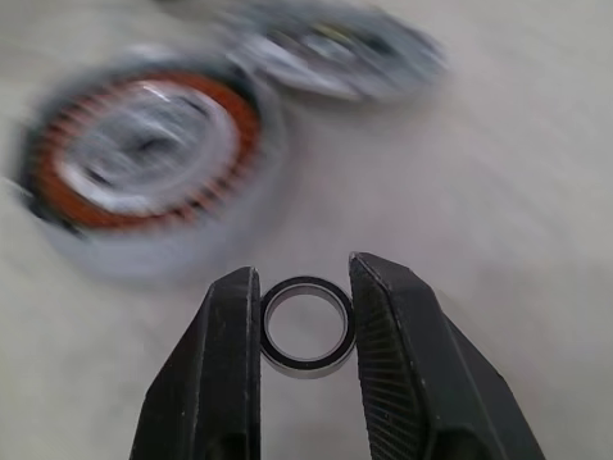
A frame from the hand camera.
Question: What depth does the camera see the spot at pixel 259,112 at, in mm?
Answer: 194 millimeters

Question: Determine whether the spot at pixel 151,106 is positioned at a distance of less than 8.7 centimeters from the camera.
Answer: no

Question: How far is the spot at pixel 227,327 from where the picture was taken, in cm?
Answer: 7.3 centimeters

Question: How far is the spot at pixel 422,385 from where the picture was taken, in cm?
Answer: 6.4 centimeters

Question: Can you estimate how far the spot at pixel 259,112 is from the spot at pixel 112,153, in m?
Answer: 0.058 meters

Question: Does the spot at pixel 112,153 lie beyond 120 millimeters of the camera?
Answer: yes

